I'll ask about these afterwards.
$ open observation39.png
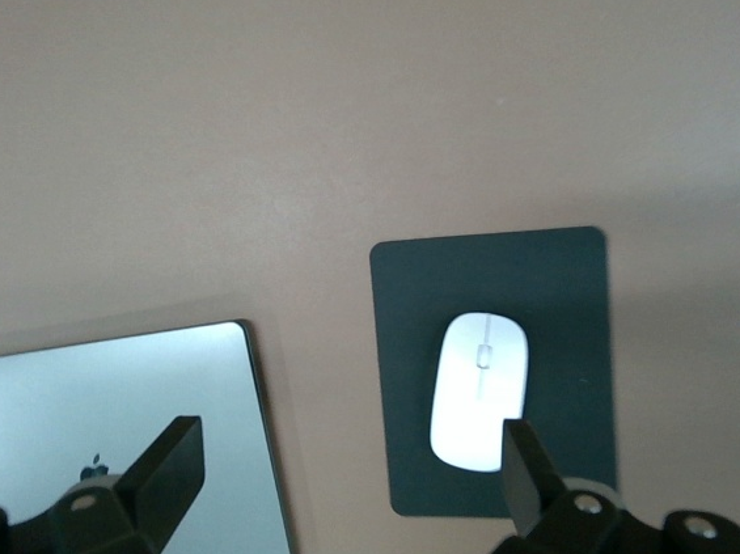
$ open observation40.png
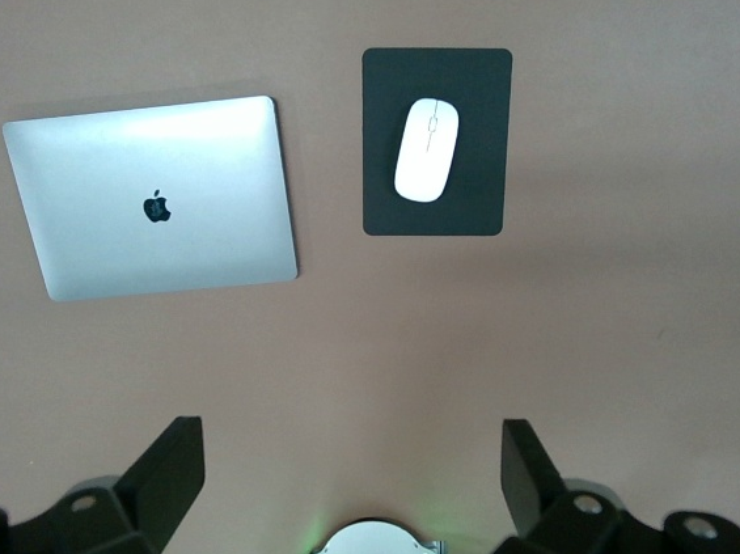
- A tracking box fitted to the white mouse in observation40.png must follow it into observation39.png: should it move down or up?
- Down
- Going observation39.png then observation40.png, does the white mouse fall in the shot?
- No
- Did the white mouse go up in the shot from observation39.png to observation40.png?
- Yes
